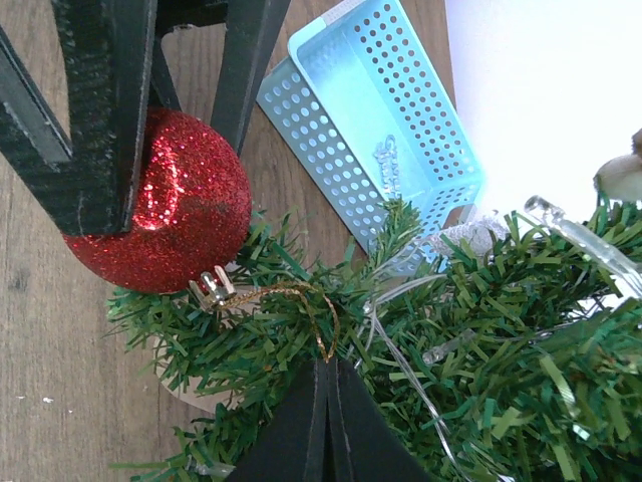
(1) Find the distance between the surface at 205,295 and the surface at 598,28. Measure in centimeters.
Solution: Approximately 71.3 centimeters
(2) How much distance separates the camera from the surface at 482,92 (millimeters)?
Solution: Approximately 693 millimeters
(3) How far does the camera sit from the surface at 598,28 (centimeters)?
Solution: Approximately 56.4 centimeters
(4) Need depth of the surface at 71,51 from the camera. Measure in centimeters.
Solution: Approximately 6.7 centimeters
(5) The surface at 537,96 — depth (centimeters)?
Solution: Approximately 62.4 centimeters
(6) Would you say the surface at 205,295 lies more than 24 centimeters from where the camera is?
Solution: No
